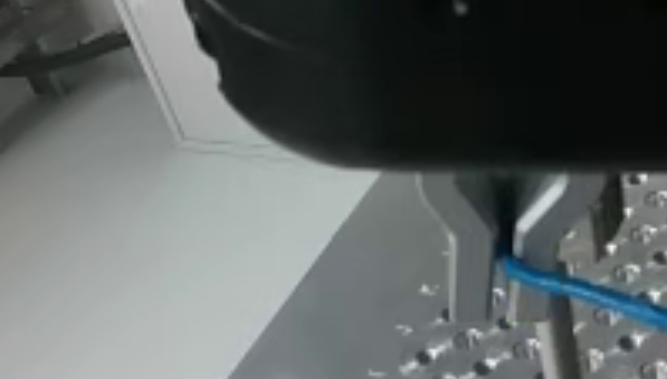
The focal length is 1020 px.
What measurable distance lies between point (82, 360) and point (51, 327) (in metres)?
0.110

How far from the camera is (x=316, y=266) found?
1.221 ft

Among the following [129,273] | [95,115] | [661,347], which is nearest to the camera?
[661,347]

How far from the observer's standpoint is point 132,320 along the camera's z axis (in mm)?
1550

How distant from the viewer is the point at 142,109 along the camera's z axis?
2.042 meters

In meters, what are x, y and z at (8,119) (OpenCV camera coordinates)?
(-0.654, -0.141, 2.142)

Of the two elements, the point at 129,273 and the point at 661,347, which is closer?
the point at 661,347

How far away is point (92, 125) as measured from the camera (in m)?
2.050

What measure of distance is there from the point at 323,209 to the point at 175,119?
35.6 cm

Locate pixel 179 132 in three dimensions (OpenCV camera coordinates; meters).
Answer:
(-0.272, -0.100, 1.847)

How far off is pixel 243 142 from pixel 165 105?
14.6 centimetres

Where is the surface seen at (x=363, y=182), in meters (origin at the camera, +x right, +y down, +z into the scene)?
(0.049, -0.011, 1.666)

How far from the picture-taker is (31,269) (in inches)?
67.95

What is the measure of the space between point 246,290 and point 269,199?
0.689ft

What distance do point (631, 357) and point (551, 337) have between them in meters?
0.105

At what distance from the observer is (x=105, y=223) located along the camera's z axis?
5.806 feet

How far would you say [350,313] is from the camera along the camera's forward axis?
1.134 feet

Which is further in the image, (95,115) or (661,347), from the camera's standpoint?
(95,115)

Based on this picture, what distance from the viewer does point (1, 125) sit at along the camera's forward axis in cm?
211.7

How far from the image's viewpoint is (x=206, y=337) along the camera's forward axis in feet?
4.824

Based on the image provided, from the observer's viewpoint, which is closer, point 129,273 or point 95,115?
point 129,273

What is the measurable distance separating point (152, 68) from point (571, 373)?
5.277 ft

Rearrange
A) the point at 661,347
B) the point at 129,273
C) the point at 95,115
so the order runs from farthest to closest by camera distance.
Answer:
the point at 95,115, the point at 129,273, the point at 661,347
